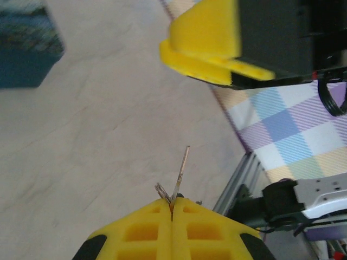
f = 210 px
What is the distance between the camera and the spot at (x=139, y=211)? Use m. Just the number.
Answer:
0.080
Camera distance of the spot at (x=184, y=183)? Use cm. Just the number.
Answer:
41.4
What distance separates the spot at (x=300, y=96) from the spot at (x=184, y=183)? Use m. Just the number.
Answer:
0.489
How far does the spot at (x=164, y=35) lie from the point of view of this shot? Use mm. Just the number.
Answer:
618
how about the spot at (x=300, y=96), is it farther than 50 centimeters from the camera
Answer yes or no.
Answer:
Yes.
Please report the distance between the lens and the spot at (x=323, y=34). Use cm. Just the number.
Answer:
11.1
